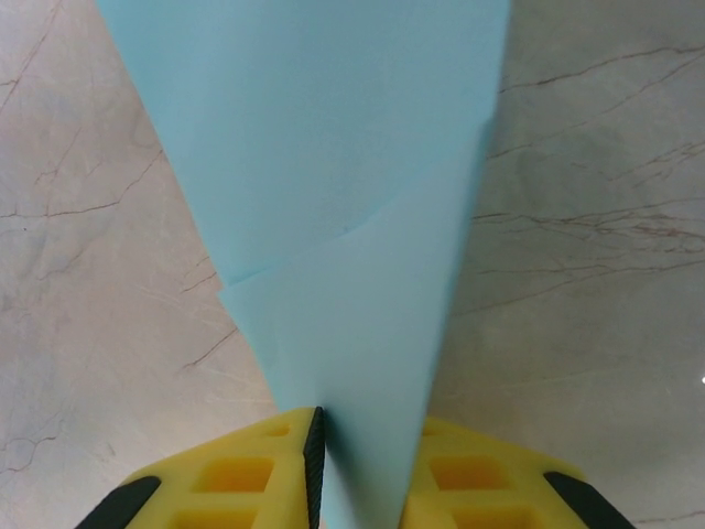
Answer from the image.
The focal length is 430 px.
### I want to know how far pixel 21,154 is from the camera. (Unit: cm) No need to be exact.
~13 cm

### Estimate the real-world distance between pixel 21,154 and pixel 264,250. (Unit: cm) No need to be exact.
~9 cm

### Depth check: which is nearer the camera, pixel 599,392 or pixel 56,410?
pixel 599,392

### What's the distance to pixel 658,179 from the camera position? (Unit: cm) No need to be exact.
~7 cm

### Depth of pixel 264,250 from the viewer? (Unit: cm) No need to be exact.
~10 cm

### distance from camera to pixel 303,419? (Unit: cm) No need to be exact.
~8 cm

